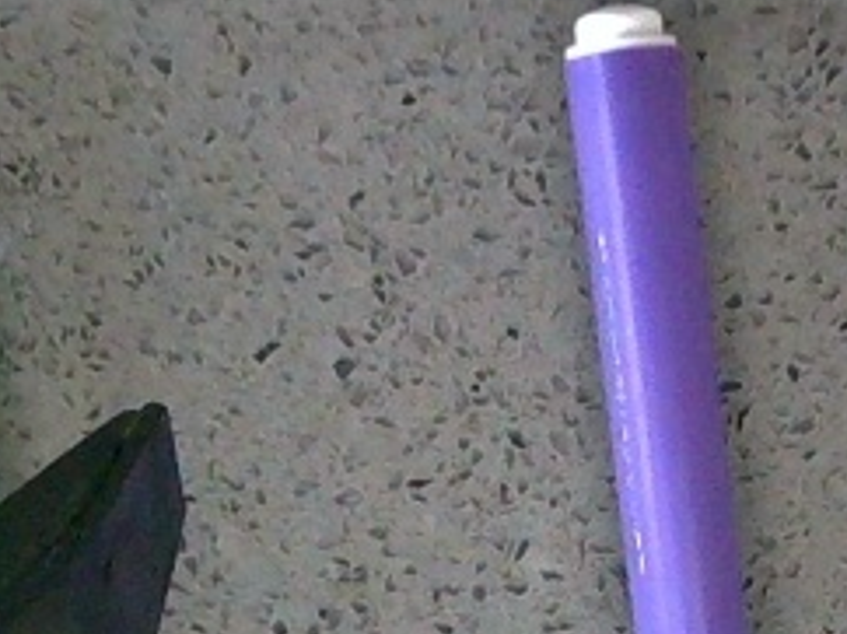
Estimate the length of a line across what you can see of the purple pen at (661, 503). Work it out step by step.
Real size ≈ 1.5 cm
Edge pixels: (619, 508), (730, 495)
Size in pixels = √((730 − 619)² + (508 − 495)²) = 112 px
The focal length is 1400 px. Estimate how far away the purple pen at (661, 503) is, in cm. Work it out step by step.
Depth = focal length × real size / size in pixels = 1400 × 1.5 / 112 = 18.8 cm
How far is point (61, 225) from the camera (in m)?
0.191
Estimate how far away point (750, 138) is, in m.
0.194
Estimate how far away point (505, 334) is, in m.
0.193
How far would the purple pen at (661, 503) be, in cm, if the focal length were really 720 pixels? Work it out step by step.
Depth = focal length × real size / size in pixels = 720 × 1.5 / 112 = 9.6 cm
